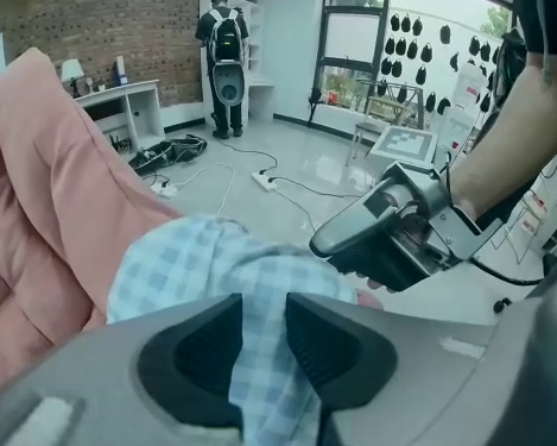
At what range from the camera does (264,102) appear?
259.7 cm

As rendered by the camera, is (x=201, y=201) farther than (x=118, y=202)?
Yes

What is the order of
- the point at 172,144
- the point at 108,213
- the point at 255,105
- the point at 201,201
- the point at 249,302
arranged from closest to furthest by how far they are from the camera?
1. the point at 249,302
2. the point at 108,213
3. the point at 201,201
4. the point at 172,144
5. the point at 255,105

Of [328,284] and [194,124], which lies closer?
[328,284]

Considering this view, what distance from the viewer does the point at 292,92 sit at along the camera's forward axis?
243.9 cm

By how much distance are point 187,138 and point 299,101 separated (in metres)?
1.929

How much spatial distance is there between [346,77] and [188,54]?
230.7cm

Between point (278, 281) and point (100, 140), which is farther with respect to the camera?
point (100, 140)

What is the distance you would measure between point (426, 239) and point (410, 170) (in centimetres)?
6.3

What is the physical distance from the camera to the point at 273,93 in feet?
8.387

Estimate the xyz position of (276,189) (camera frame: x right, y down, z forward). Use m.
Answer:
(-0.016, -0.246, 1.304)

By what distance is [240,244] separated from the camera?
0.144m

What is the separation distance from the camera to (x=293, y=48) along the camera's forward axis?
6.671ft

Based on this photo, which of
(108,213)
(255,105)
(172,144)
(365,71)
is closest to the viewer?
(108,213)

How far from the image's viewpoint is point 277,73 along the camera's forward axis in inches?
92.36

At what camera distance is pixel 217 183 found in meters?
1.280

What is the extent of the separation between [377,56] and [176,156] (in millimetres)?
2892

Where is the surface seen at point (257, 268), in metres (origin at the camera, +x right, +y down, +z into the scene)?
(-0.015, 0.033, 0.128)

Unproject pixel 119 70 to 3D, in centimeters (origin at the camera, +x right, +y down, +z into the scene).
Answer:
(-162.9, -155.1, 103.3)

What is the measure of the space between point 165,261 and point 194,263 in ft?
0.074

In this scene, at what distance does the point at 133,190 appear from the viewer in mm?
161

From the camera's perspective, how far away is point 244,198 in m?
1.193

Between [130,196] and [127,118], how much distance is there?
2.152 metres
